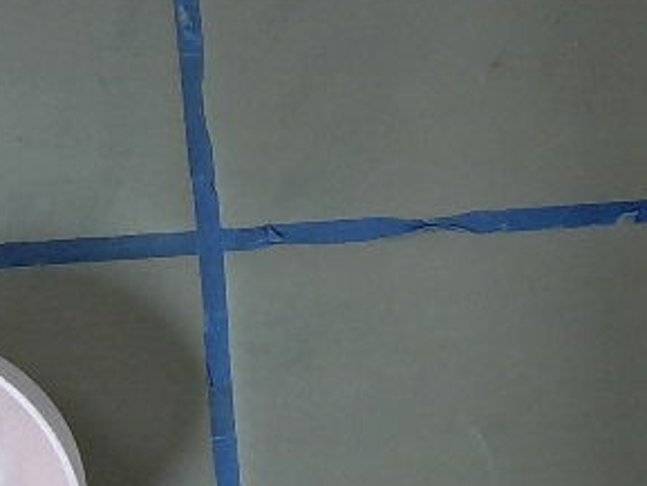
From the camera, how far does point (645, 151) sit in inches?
16.74

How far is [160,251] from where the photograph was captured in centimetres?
43.4

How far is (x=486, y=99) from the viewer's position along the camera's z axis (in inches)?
16.64

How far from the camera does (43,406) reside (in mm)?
395

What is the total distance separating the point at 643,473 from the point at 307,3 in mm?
248

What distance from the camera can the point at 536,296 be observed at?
1.426 ft

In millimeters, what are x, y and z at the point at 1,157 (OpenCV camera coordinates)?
(-128, -34, 428)

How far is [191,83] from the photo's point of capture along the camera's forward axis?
42.3cm

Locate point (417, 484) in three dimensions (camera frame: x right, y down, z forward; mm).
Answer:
(41, 105, 447)

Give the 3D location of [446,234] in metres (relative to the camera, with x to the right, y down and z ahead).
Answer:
(0.052, -0.004, 0.431)

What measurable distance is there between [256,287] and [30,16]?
0.139m

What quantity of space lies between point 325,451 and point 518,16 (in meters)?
0.200

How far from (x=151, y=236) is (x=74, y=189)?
0.035 meters

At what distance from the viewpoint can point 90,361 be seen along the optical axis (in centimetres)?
44.1

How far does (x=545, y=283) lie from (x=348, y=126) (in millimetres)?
107

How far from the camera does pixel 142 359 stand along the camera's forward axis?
0.441 metres

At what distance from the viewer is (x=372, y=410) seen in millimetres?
443

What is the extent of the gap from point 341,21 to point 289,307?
12.0cm
